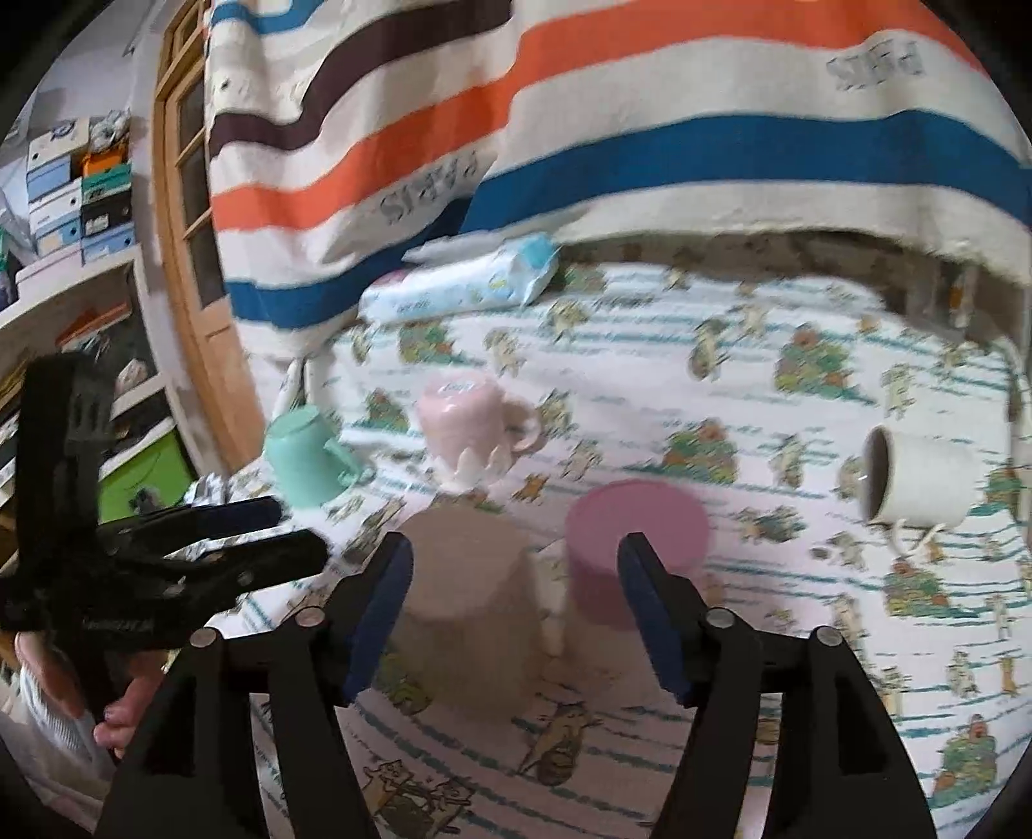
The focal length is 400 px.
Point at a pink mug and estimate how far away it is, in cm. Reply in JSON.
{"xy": [460, 409], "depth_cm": 34.8}
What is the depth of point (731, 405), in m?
0.314
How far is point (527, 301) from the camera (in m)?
0.363
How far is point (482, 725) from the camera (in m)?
0.172
